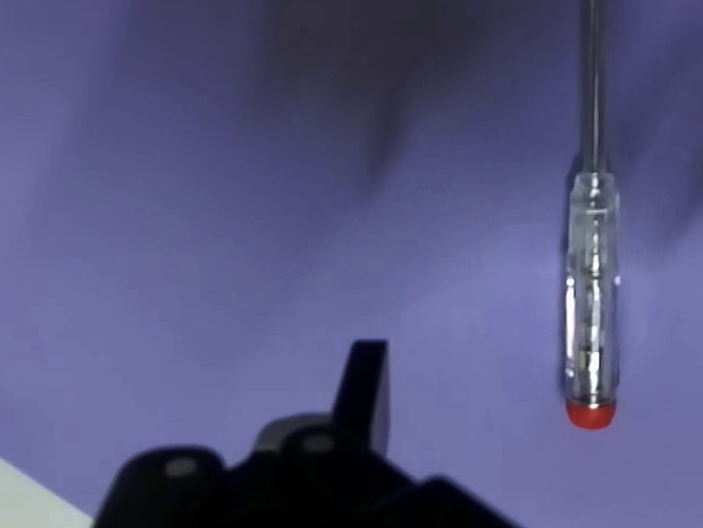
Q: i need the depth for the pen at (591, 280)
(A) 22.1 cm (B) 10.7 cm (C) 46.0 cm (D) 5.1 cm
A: A
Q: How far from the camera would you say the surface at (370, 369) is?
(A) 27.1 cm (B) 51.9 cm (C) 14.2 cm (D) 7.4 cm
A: C
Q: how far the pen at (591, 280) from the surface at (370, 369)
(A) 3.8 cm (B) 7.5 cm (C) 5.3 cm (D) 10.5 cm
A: D
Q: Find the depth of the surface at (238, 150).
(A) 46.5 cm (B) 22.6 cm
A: B
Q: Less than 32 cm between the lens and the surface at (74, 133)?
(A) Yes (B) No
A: A
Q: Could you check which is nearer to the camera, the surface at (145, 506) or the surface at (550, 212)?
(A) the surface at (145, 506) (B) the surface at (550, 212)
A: A
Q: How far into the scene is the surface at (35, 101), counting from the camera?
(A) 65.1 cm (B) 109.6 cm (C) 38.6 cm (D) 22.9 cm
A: D
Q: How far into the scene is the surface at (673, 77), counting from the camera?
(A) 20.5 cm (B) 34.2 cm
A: A
